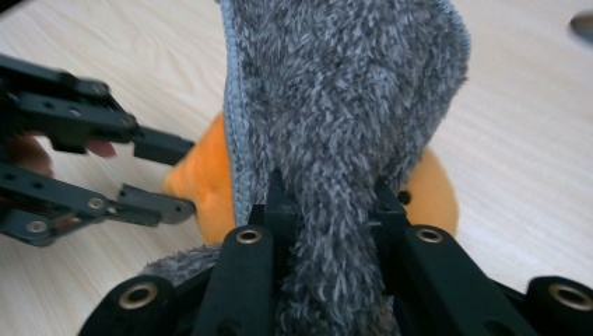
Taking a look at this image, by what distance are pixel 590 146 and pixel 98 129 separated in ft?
1.085

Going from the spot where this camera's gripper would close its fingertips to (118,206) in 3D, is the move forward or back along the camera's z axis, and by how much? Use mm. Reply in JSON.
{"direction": "forward", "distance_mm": 35}

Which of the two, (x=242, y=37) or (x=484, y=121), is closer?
(x=242, y=37)

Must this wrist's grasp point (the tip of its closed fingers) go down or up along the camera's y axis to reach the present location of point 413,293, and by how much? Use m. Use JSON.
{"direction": "down", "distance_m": 0.021}

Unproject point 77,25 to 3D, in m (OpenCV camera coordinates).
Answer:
(-0.256, -0.166, 0.354)

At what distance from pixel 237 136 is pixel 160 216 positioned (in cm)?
8.8

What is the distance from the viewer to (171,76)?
30.0 centimetres

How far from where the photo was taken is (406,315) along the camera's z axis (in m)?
0.068

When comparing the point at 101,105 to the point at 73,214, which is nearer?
the point at 73,214

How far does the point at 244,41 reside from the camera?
10.0cm

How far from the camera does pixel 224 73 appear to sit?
295 millimetres

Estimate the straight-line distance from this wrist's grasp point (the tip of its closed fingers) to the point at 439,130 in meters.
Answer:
0.172

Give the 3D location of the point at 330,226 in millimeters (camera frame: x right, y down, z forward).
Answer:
(8, 13, 66)

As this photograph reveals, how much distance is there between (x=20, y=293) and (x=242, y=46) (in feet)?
0.814

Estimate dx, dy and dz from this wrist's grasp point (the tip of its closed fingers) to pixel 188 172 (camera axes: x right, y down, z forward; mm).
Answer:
(-66, -4, 48)

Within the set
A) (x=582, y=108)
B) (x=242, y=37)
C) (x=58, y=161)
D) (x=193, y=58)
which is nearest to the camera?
(x=242, y=37)

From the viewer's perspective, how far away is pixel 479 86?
0.850 feet

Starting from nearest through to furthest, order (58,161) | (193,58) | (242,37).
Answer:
(242,37) < (58,161) < (193,58)

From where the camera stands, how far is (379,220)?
0.075 metres

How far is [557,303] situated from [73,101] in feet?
0.676

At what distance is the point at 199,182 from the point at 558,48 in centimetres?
32.7

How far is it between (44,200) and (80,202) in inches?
0.53

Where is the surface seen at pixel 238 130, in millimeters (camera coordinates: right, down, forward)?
(-18, -11, 95)

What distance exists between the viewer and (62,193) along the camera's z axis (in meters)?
0.138

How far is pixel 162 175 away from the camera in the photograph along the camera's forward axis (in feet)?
0.823

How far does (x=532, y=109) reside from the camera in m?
0.243

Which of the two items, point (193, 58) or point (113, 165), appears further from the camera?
point (193, 58)
